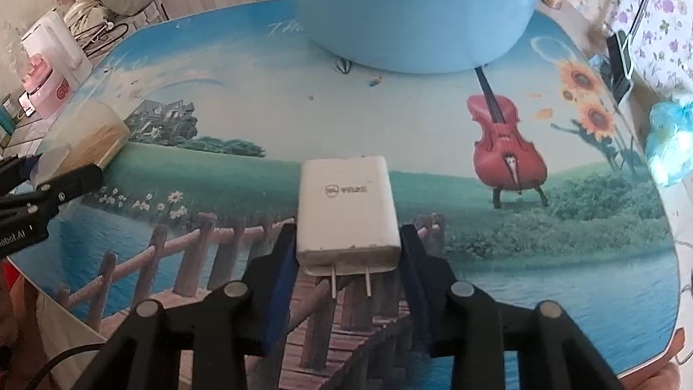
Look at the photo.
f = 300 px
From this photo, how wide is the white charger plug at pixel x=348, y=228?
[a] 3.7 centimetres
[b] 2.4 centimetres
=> a
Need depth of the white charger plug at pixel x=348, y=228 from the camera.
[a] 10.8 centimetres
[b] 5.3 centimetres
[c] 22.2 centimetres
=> a
